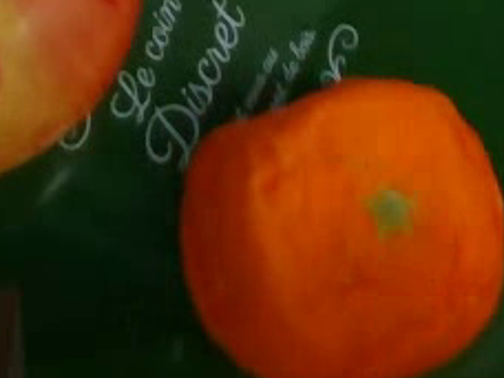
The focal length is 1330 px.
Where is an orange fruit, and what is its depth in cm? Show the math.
Location: (343, 222)
Edge pixels: (192, 297), (497, 186)
Size in pixels = sqrt((497 - 192)^2 + (297 - 186)^2) = 325 px
True size: about 6.2 cm
Distance = focal length * true size / size in pixels = 1330 * 6.2 / 325 = 25.4 cm
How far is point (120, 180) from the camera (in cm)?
28.4
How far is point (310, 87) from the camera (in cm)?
28.9
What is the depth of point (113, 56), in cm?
23.3
